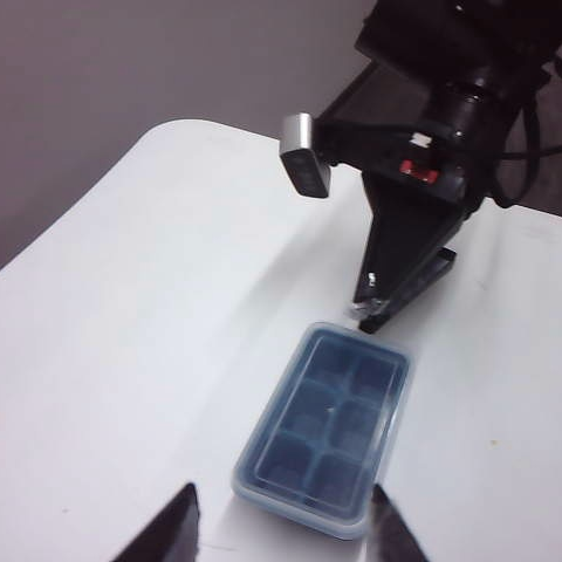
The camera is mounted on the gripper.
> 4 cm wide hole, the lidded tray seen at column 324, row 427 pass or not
No.
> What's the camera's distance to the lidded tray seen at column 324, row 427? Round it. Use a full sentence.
The depth of the lidded tray seen at column 324, row 427 is 28 cm.
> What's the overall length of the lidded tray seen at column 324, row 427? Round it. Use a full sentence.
The estimate for the length of the lidded tray seen at column 324, row 427 is 11 cm.
